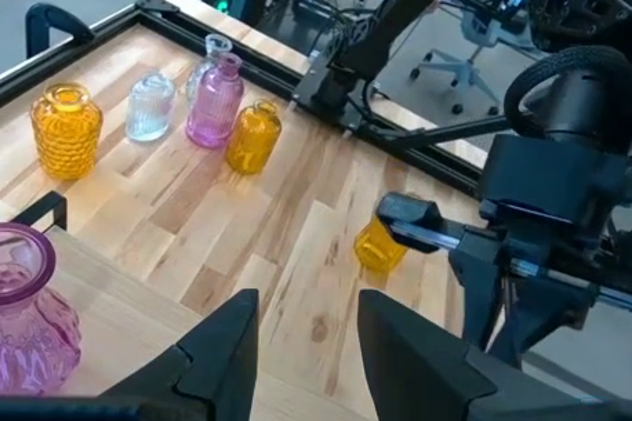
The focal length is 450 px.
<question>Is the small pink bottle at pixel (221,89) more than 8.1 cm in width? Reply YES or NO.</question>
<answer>NO</answer>
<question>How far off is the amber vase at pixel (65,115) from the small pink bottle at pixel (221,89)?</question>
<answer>20.2 cm</answer>
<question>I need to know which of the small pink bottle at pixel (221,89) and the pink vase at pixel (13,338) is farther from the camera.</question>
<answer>The small pink bottle</answer>
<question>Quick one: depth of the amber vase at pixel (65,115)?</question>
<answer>46.5 cm</answer>
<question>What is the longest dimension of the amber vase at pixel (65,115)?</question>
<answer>10.6 cm</answer>
